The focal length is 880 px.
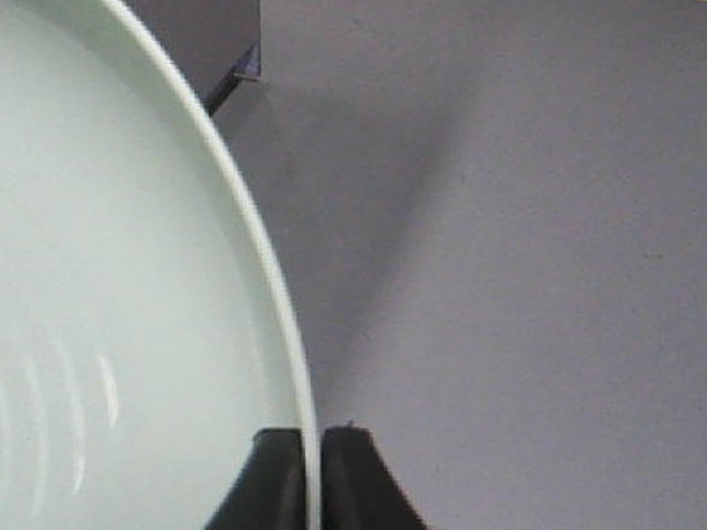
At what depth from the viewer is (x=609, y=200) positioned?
189.3cm

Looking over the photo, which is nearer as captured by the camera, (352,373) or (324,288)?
(352,373)

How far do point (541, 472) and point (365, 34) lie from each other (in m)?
1.48

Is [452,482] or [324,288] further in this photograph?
[324,288]

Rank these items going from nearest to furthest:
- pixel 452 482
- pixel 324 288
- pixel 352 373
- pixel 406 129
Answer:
pixel 452 482
pixel 352 373
pixel 324 288
pixel 406 129

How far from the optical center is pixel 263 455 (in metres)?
0.10

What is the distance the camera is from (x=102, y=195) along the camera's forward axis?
14.4cm

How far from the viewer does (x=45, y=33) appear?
0.469 ft

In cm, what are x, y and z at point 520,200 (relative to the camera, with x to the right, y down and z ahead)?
(35.0, -13.5, 187.4)

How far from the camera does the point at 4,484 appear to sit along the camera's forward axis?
146 mm

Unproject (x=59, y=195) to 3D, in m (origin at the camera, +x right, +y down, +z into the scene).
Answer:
(-0.049, -0.012, 0.145)

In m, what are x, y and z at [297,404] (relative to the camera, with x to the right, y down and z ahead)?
(-0.008, 0.019, 0.121)

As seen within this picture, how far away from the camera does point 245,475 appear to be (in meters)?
0.10

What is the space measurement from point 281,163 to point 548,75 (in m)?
0.81

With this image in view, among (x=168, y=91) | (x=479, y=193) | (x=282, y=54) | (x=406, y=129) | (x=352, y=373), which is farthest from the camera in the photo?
(x=282, y=54)

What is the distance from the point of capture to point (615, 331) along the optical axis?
1581mm

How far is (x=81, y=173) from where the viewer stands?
0.474 feet

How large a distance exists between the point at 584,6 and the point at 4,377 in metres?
2.74

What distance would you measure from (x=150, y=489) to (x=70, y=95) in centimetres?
6.6

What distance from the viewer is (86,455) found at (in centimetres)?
14.4

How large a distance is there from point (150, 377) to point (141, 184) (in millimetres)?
32

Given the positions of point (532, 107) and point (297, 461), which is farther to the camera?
point (532, 107)

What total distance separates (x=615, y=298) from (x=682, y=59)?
106.1cm
